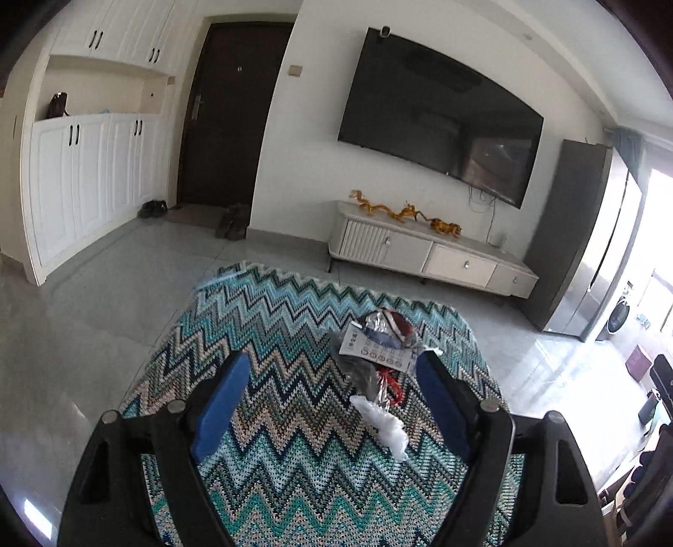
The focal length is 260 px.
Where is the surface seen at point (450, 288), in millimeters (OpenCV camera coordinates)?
(928, 37, 1899)

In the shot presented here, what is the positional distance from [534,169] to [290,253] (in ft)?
7.151

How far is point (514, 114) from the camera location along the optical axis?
4.211 feet

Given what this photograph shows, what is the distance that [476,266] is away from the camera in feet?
5.502

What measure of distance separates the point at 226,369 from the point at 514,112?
2.291 meters

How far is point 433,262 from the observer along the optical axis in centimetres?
165.2

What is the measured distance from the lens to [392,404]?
344mm

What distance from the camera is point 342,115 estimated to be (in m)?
1.417

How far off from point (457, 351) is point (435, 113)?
5.240 feet

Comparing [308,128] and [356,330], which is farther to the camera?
[308,128]

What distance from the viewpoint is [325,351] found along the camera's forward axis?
41.1 centimetres

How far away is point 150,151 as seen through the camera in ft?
5.406

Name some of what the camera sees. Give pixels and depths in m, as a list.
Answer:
- zigzag cloth (295, 463): 0.240 m

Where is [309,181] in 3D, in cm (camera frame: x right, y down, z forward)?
(-15.8, -68.4, 164.1)

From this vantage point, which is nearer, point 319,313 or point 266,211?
point 319,313

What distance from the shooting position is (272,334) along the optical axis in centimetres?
41.5

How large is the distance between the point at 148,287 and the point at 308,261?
1.027 m

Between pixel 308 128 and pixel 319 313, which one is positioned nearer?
pixel 319 313
